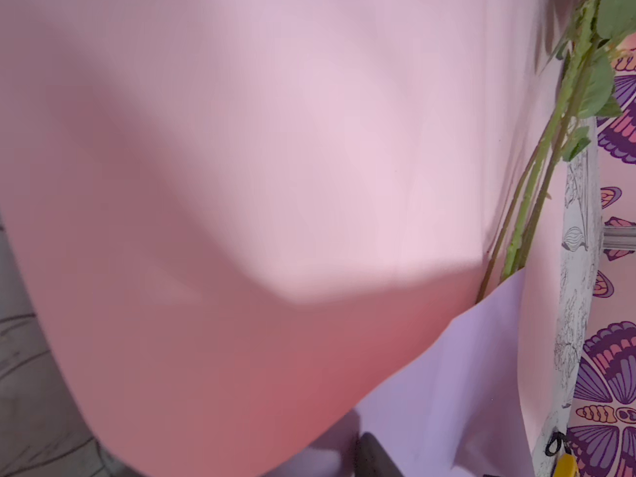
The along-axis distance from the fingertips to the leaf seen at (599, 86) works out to 0.281 m.
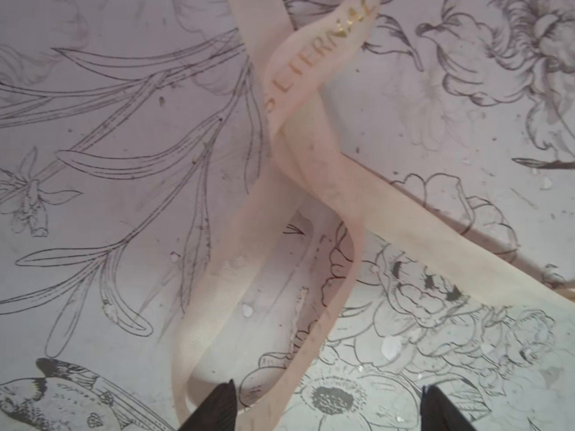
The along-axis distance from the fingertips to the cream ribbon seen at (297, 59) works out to 0.104 m.
